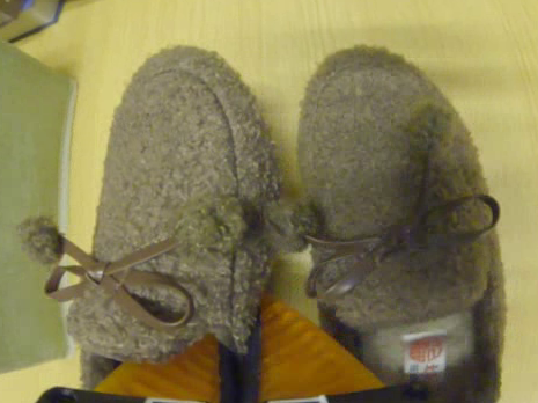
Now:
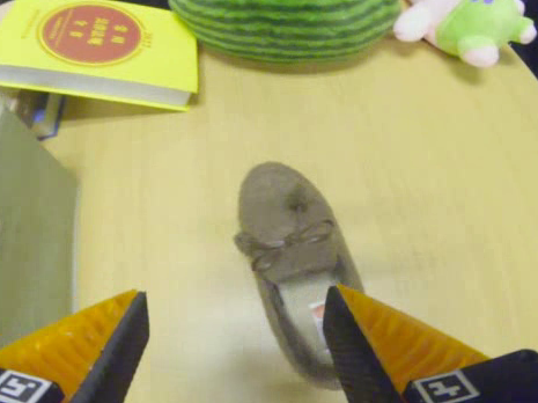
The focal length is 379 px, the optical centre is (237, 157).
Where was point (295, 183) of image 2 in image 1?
[410, 92]
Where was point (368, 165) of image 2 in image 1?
[521, 67]
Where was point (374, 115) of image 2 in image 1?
out of view
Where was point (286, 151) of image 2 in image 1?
[387, 22]
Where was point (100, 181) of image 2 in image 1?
[101, 81]
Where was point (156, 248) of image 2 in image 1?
hidden
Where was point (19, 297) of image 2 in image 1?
out of view
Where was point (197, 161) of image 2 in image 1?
[240, 44]
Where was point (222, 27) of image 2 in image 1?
out of view
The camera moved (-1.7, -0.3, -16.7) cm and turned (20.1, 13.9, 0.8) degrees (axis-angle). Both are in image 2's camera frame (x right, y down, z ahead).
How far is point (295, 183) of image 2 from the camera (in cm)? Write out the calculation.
In image 1: (410, 92)
Lens distortion: too large to triangulate
Depth by eye ≈ 32.2 cm
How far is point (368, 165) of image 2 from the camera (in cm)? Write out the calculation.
In image 1: (521, 67)
Lens distortion: too large to triangulate
Depth by eye ≈ 39.8 cm
